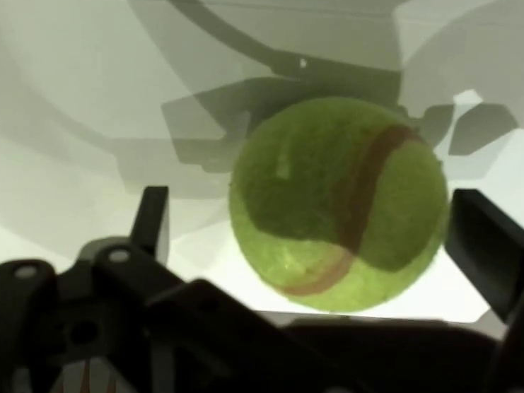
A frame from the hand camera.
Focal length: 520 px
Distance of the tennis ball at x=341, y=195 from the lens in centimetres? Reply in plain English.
13.7 cm, roughly.
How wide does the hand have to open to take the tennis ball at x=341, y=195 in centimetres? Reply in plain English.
About 5.9 cm across.
